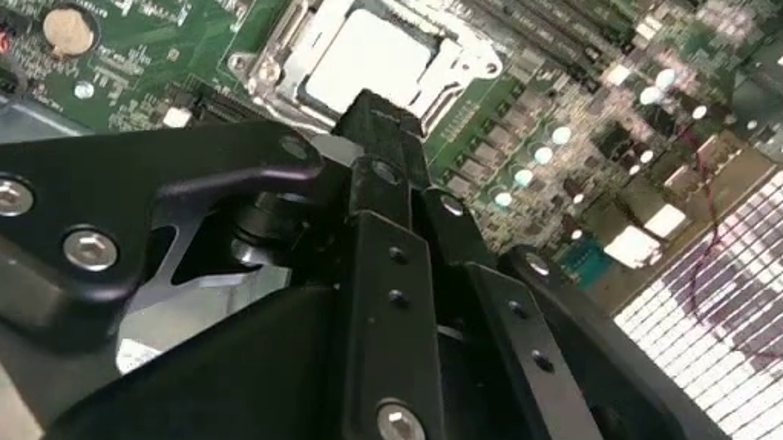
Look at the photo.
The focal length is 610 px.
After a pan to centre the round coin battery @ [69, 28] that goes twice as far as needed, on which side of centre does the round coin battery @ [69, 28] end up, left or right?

right

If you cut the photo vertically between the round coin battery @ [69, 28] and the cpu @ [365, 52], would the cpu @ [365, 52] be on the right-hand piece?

yes

